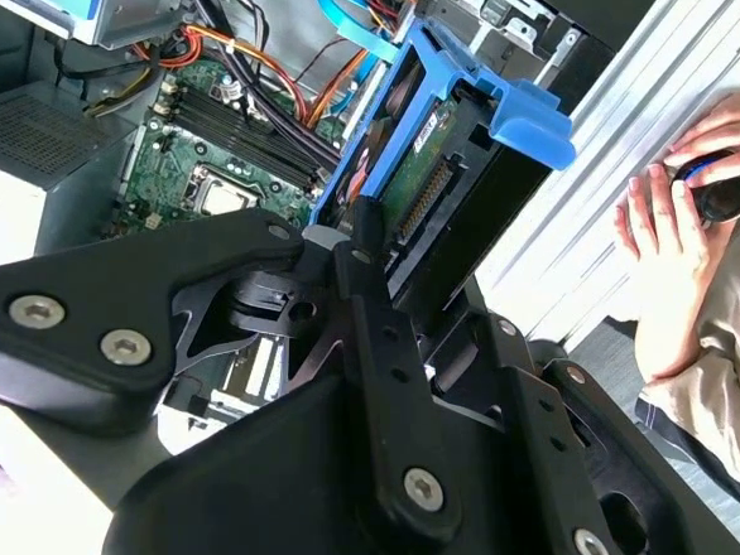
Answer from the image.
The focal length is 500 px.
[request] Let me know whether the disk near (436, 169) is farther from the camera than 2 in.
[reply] Yes.
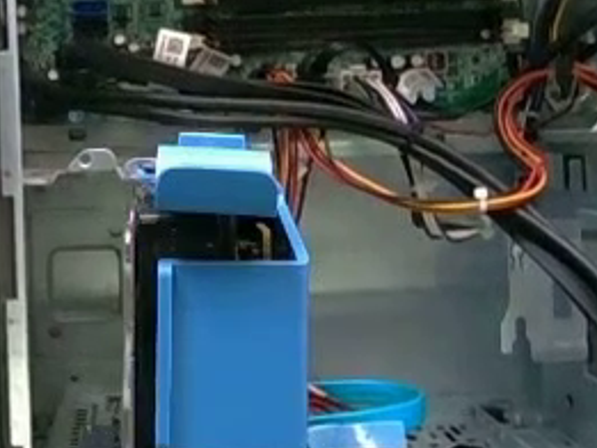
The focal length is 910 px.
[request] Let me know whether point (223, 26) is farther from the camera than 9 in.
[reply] Yes.
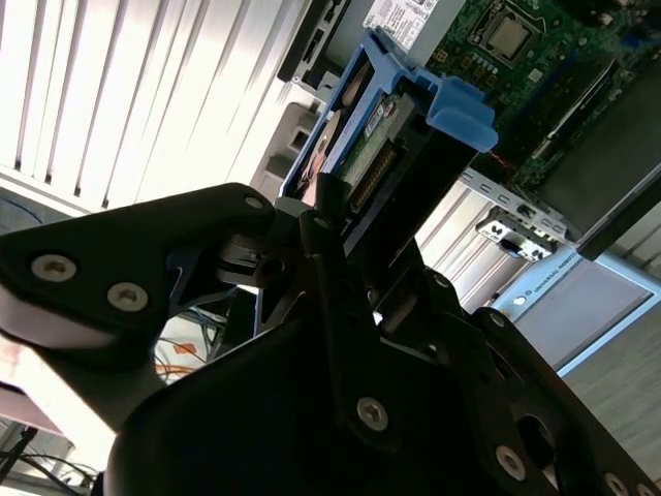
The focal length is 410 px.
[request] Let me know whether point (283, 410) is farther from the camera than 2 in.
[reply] Yes.
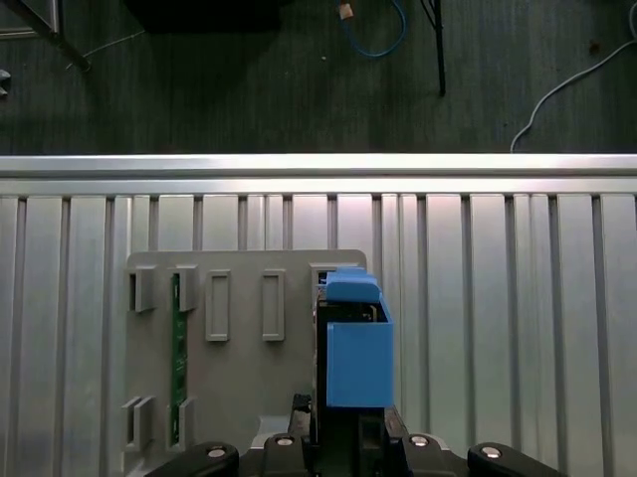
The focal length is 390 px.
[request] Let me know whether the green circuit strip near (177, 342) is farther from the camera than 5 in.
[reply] Yes.
